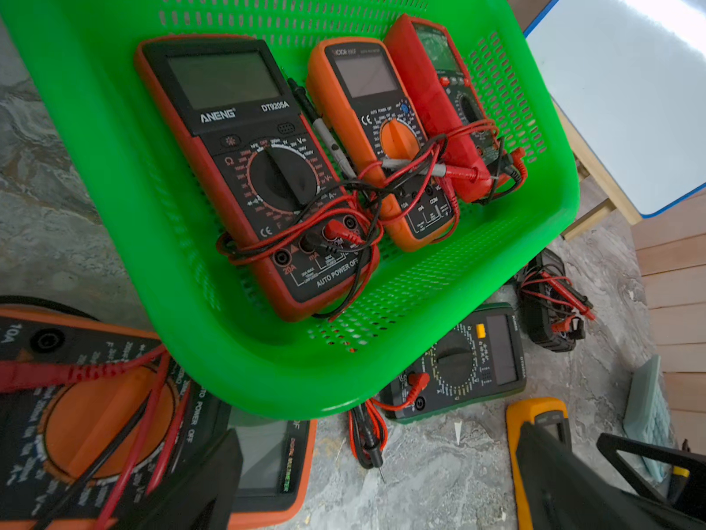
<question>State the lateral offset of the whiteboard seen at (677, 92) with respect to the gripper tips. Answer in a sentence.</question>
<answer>For the fingers to line up with the whiteboard seen at (677, 92), the hand should shift 31.9 centimetres to the right.</answer>
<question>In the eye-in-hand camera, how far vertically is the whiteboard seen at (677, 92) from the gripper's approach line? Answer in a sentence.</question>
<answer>Measured in the wrist cam image, the whiteboard seen at (677, 92)'s vertical distance from the end effector's aim line is 10.4 centimetres up.</answer>
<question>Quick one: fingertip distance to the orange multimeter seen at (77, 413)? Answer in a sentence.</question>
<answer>From the fingertips, the distance to the orange multimeter seen at (77, 413) comes to 12.7 centimetres.</answer>
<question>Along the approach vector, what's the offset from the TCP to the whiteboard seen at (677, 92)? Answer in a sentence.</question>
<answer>The fingertips would draw level with the whiteboard seen at (677, 92) after a forward move of 30.0 centimetres.</answer>
